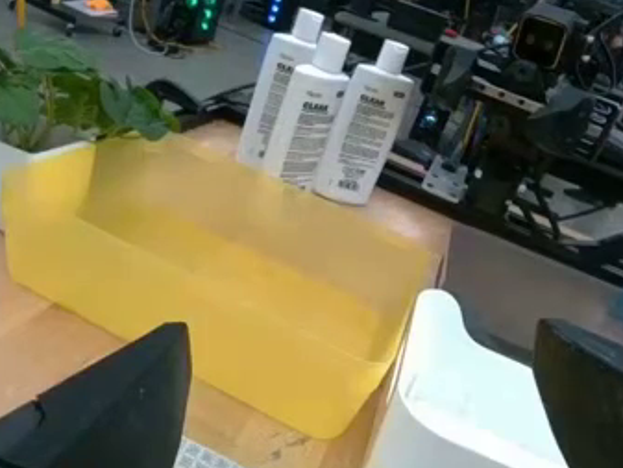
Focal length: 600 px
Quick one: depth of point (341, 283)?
Roughly 479 millimeters.
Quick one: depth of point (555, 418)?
Roughly 99 millimeters.
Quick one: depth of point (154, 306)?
Roughly 337 millimeters.
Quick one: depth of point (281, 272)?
Roughly 486 millimeters.
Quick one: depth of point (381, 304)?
Roughly 473 millimeters.
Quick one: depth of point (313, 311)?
Roughly 459 millimeters.
